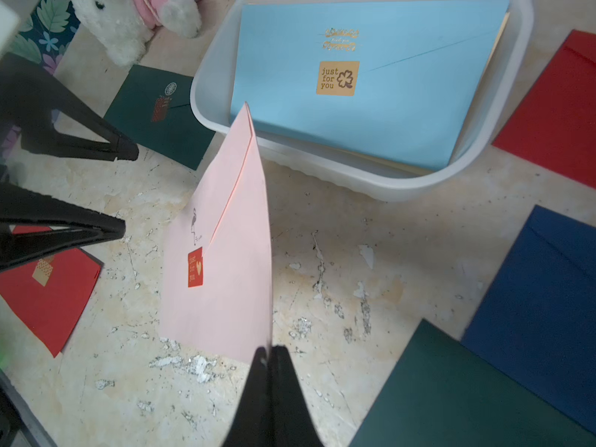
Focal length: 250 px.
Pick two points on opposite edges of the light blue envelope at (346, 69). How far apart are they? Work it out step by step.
Physical size ~ 21.2 cm
Endpoints: (237, 57), (476, 85)
Apparent size = sqrt((476 - 237)**2 + (85 - 57)**2) = 241 px
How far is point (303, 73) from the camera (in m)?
0.240
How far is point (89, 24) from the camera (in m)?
0.370
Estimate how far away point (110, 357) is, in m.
0.278
